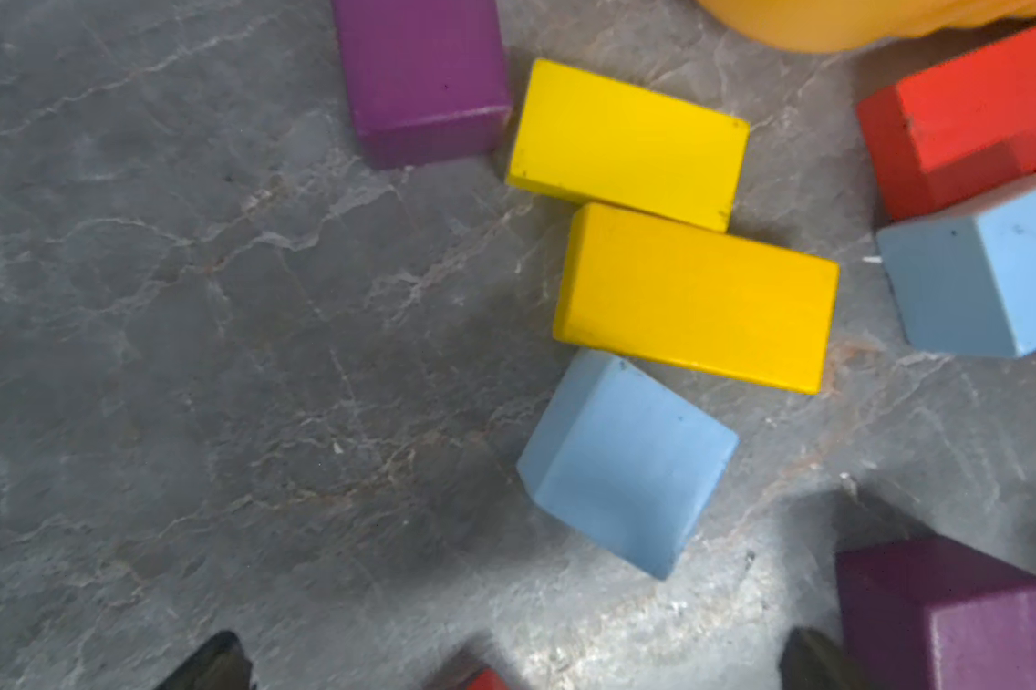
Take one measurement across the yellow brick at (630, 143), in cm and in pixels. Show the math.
Real size ≈ 2.4 cm
Opposite edges: (615, 203), (645, 89)
Size in the image = √((645 − 615)² + (203 − 89)²) = 118 px
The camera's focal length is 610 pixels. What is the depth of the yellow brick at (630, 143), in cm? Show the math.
Distance from the camera = focal length × real size ÷ size in the image = 610 × 2.4 ÷ 118 = 12.4 cm
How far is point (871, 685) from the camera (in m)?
0.08
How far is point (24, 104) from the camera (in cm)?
12.9
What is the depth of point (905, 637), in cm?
12.9
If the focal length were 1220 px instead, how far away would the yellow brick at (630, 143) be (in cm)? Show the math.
Distance from the camera = focal length × real size ÷ size in the image = 1220 × 2.4 ÷ 118 = 24.8 cm
